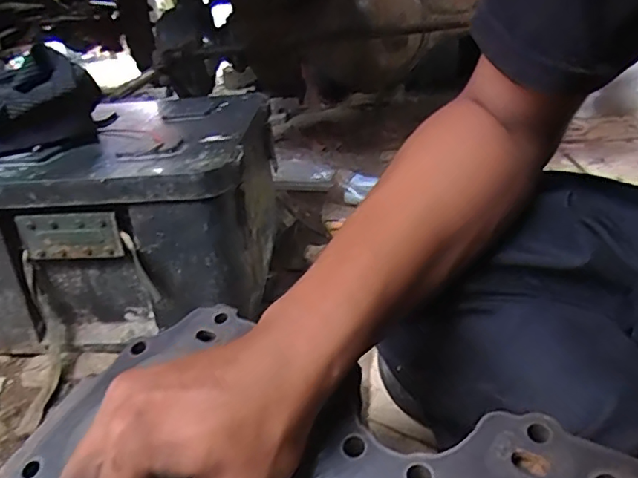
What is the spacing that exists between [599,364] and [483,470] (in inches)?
4.59

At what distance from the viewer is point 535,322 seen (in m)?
0.35

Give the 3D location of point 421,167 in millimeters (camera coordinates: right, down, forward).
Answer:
(67, -47, 351)

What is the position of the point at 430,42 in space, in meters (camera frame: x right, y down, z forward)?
(0.237, -0.420, 1.145)

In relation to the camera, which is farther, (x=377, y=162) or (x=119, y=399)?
(x=377, y=162)

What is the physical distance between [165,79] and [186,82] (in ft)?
0.23

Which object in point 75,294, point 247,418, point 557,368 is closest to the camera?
point 247,418

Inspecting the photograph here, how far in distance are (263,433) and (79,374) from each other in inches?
18.20

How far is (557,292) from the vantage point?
0.36 meters

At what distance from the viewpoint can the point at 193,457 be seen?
22.3 cm

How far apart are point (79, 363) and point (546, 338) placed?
1.704 feet

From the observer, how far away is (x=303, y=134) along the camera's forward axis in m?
1.55

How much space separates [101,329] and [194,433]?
18.08 inches

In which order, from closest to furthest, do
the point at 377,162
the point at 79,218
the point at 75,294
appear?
the point at 79,218 → the point at 75,294 → the point at 377,162

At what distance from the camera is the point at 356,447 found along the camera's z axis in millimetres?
283

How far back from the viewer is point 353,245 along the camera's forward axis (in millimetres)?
303

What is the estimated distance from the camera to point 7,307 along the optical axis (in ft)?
2.00

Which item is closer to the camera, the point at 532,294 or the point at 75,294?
the point at 532,294

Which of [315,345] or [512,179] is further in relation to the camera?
[512,179]

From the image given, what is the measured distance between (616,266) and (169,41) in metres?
0.96

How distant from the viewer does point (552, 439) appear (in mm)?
262

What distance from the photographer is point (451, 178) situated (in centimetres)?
34.6

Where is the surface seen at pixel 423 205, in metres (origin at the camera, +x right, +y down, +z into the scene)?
(0.064, -0.021, 0.331)
